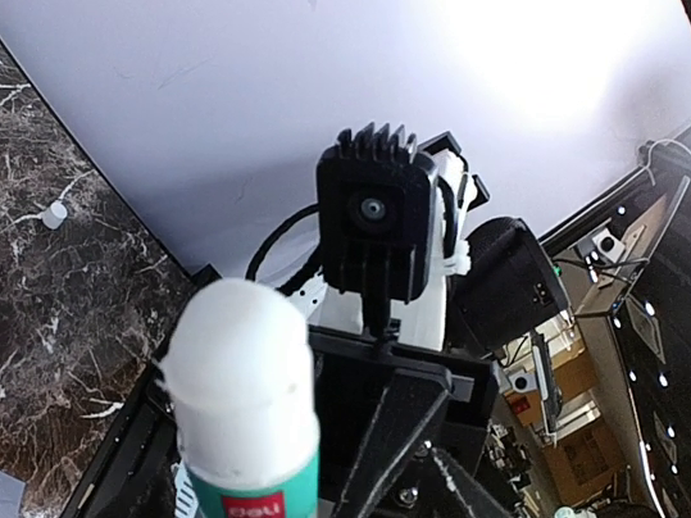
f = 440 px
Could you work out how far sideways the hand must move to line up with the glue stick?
Left: 0.011 metres
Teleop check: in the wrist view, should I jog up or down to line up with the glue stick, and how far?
Up: 0.036 metres
